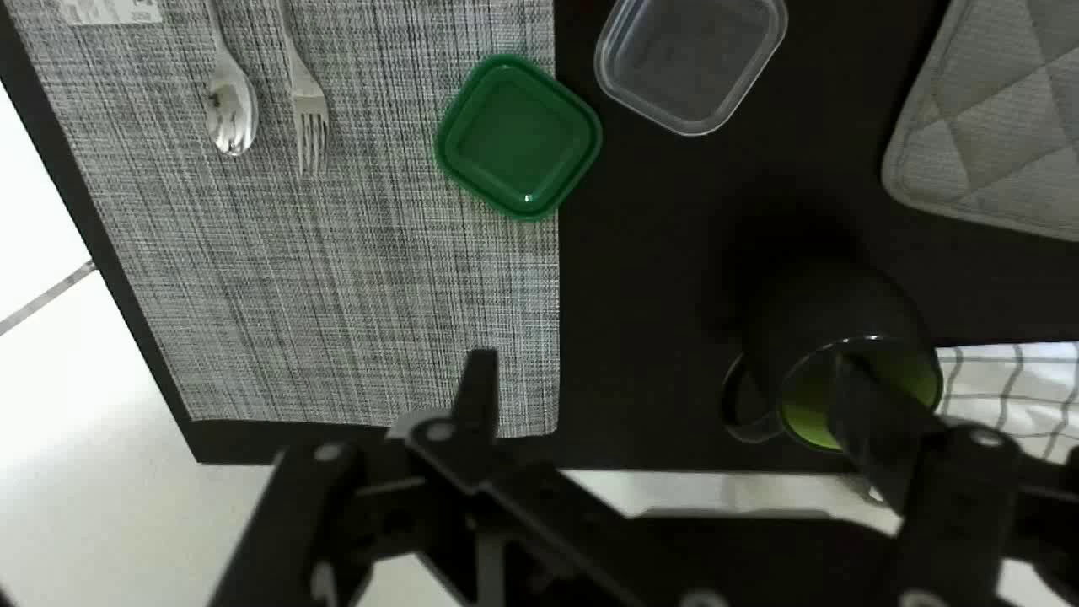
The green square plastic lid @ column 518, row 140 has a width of 9.1 cm.
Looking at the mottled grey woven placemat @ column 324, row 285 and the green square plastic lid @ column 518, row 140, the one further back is the mottled grey woven placemat.
